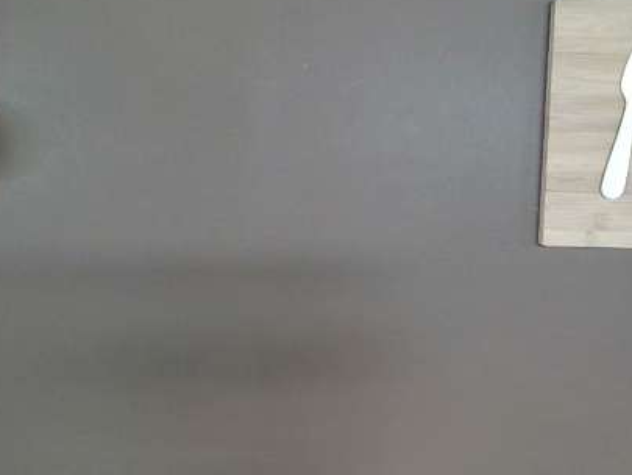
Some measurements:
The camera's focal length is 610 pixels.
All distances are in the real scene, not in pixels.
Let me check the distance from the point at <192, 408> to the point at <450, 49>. My estimate is 46.0cm.
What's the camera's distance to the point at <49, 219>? I'd estimate 65.5cm.
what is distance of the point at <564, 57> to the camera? 57.7cm, roughly.
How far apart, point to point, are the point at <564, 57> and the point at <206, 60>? Estimated: 35.1cm.
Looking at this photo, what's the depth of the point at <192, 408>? It's about 66.1cm away.
